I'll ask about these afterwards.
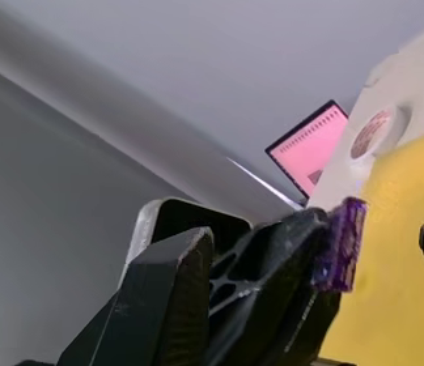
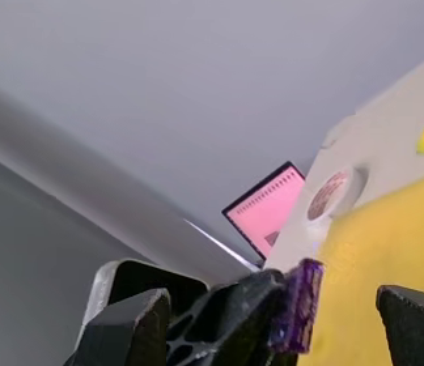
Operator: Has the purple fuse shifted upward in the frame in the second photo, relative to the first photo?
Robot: no
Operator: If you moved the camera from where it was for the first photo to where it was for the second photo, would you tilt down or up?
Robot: up
